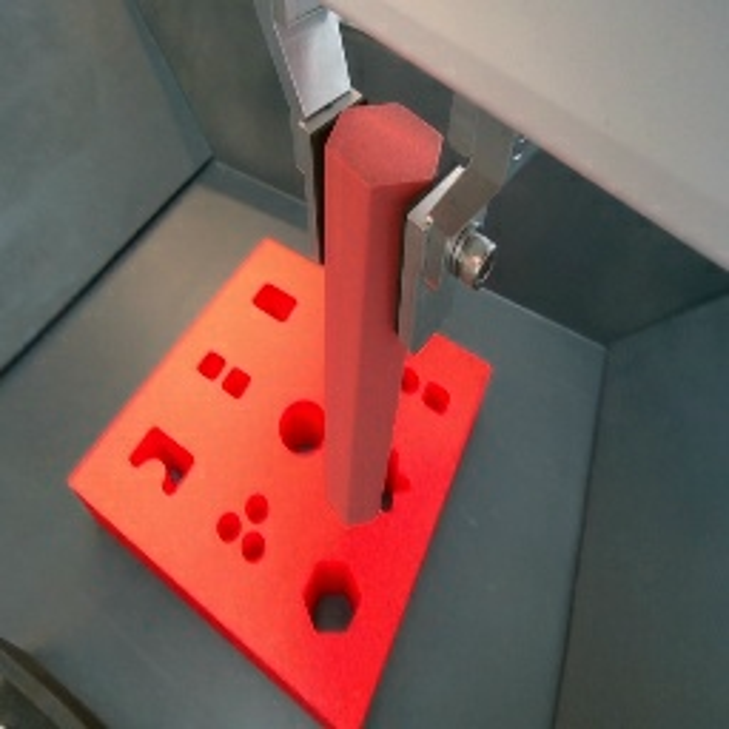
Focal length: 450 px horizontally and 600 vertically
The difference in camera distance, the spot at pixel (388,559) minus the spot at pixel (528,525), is -0.068 meters.
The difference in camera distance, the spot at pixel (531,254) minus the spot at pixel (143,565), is 0.118 meters.
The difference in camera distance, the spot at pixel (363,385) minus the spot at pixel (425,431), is -0.165 meters.
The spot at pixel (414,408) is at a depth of 0.345 meters.
